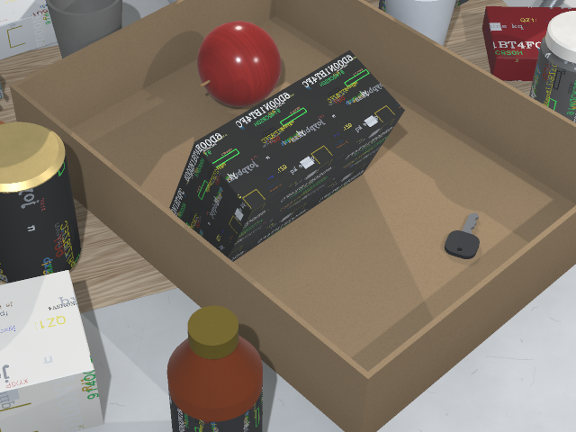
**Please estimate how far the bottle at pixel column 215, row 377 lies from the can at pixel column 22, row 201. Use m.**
0.218 metres

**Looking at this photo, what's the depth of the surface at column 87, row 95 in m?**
0.973 metres

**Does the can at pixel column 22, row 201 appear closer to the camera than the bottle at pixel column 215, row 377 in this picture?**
nope

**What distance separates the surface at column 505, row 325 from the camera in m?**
0.839 metres

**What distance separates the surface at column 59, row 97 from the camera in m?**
0.950 metres

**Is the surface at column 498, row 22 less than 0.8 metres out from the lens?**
nope

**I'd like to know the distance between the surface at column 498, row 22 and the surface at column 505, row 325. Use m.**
0.347 metres

